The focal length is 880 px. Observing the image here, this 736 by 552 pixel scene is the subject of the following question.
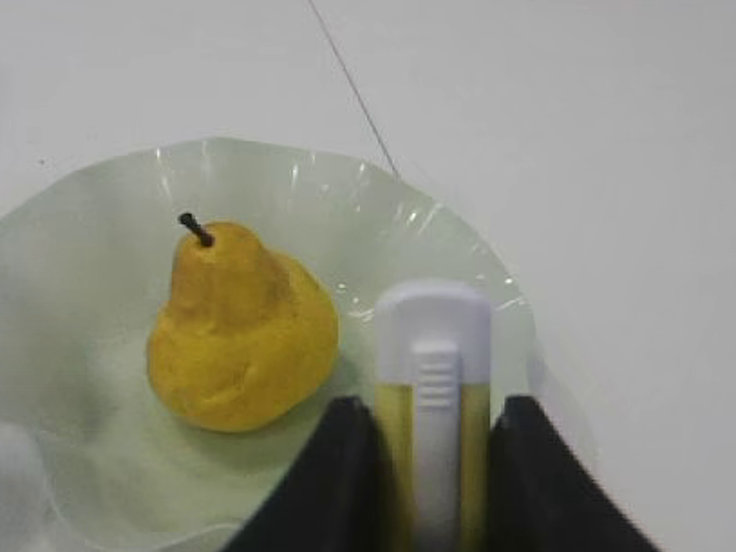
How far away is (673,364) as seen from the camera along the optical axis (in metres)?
0.445

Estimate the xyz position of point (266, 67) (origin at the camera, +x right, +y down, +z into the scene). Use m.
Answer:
(-0.068, -0.140, 0.599)

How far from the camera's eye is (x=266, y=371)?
0.339 m

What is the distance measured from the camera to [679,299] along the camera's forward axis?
1.589 feet

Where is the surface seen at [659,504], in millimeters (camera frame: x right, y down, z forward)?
(125, 97, 378)

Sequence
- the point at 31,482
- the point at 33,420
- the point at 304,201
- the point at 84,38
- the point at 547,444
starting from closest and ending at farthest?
the point at 547,444 → the point at 33,420 → the point at 31,482 → the point at 304,201 → the point at 84,38

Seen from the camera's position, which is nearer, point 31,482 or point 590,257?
point 31,482

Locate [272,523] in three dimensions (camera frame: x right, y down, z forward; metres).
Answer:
(-0.009, 0.024, 0.087)

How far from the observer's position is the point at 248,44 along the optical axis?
0.621 m

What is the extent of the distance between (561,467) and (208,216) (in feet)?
1.118

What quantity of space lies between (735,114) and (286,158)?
407 millimetres

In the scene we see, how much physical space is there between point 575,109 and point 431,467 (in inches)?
21.94

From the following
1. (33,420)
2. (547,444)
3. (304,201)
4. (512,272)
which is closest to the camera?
(547,444)

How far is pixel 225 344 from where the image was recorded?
33.2 centimetres

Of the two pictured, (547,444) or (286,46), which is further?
(286,46)

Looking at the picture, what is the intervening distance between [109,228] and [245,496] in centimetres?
13.2

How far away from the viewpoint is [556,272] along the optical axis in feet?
1.591

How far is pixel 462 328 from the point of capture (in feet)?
0.382

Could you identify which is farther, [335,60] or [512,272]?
[335,60]

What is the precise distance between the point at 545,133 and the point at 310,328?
312 millimetres

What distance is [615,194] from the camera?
0.554 meters

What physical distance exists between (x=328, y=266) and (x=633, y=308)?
0.170 metres

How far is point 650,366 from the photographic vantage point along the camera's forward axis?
17.35 inches
